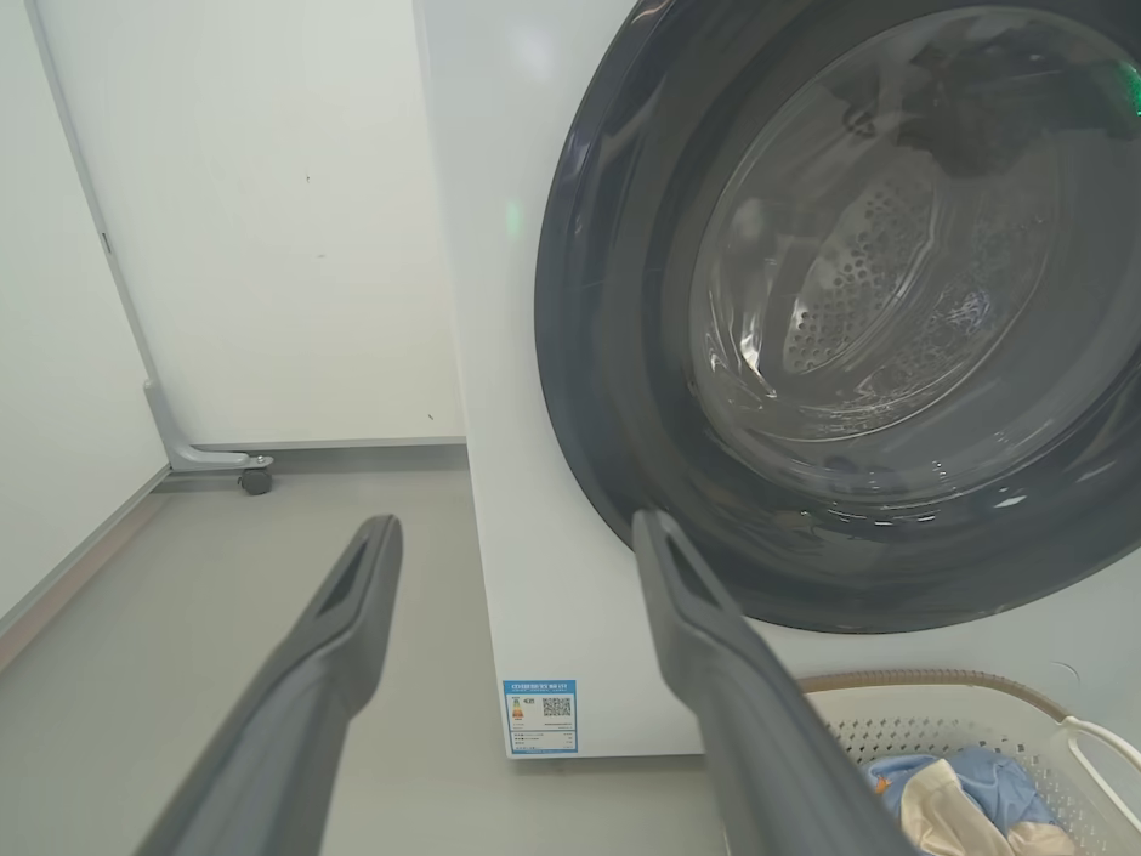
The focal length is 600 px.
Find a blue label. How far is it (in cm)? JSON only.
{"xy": [540, 718], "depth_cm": 52.8}
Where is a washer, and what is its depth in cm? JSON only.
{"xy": [481, 363], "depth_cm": 36.6}
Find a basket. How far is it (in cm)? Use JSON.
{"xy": [941, 730], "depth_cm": 45.5}
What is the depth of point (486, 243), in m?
0.33
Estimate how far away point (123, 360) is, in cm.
92.1
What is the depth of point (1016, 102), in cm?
29.6
